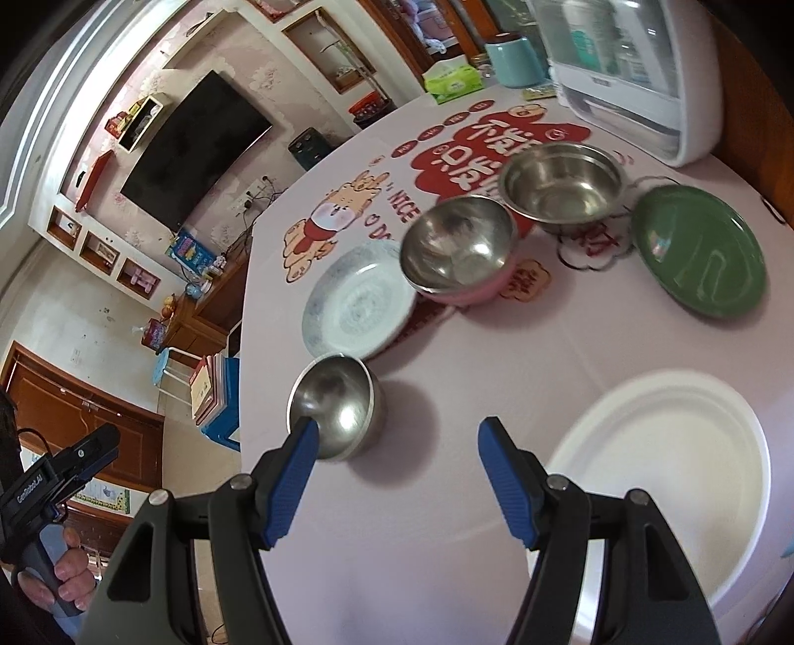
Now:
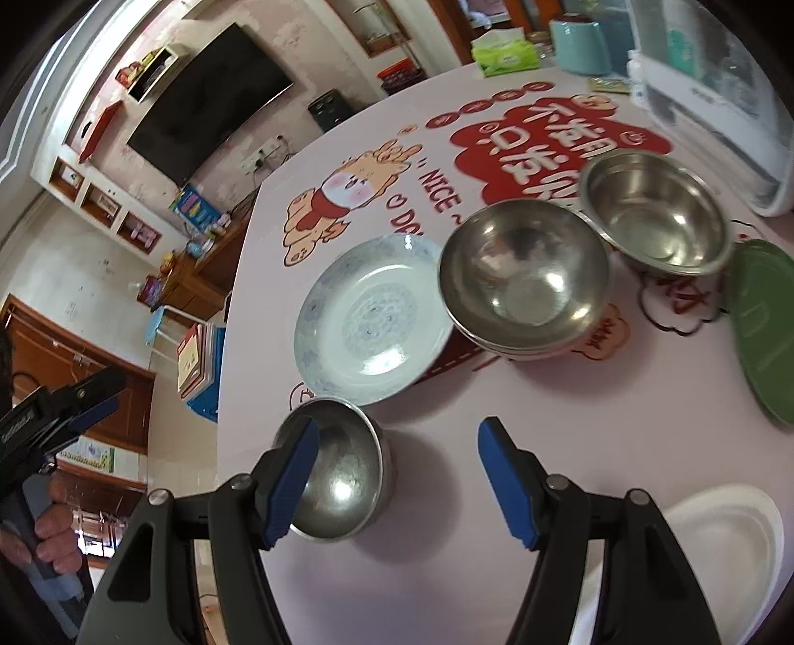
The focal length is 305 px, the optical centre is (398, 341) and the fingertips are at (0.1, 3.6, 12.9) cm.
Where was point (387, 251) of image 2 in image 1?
[367, 255]
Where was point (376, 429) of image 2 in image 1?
[369, 371]
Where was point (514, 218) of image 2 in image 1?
[444, 211]
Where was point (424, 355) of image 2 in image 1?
[399, 320]
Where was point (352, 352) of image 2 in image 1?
[347, 331]
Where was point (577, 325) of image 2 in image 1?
[499, 272]
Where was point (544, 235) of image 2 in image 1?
[466, 219]
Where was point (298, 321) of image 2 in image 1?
[304, 315]
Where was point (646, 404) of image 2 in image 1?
[573, 324]
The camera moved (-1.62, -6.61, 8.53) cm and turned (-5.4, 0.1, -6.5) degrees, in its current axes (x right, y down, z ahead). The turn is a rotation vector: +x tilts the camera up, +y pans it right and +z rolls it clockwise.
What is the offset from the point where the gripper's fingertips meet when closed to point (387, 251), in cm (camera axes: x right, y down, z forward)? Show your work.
In image 1: (367, 255)
Lens distortion: small
Corrected for the turn = (367, 255) rotated by (5.4, -0.1, 6.5) degrees = (377, 220)
Parallax in y = 220 − 251 = -31 px
Pixels from centre = 220 − 341 = -121 px
Depth = (focal length × move down − pixels from centre × move ahead) / parallax = (305 × (-6.61) − (-121) × 8.53) / (-31) = (-2016.05 − (-1032.13)) / (-31) = -983.92 / (-31) = 31.7 cm
Right of the camera ≈ -1.1 cm
Down from the camera ≈ -9.7 cm
Offset = (right, down, depth) − fingertips = (-1.1, -9.7, 31.7) − (0.1, 3.6, 12.9) = (-1.2, -13.3, 18.8) cm
Would the fingertips close on that exact spot? no
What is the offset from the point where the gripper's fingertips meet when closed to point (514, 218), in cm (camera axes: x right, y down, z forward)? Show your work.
In image 1: (444, 211)
Lens distortion: too large to triangulate
Depth by eye ≈ 20.1 cm
Right of the camera ≈ 8.6 cm
Down from the camera ≈ -9.2 cm
Offset = (right, down, depth) − fingertips = (8.6, -9.2, 20.1) − (0.1, 3.6, 12.9) = (8.5, -12.8, 7.2) cm
Would the fingertips close on that exact spot? no
